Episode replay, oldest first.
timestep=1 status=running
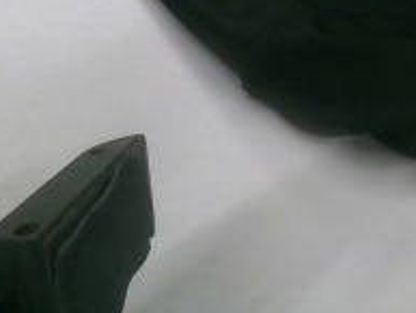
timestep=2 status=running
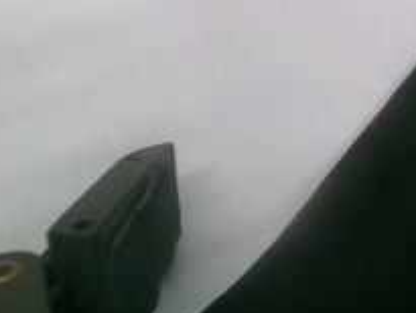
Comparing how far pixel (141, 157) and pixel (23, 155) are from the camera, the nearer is pixel (141, 157).
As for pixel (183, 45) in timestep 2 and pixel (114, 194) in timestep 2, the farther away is pixel (183, 45) in timestep 2.
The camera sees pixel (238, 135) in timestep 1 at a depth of 154 mm.
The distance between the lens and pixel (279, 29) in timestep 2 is 129 mm.
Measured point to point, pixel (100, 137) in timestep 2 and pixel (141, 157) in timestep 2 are 35 mm apart.
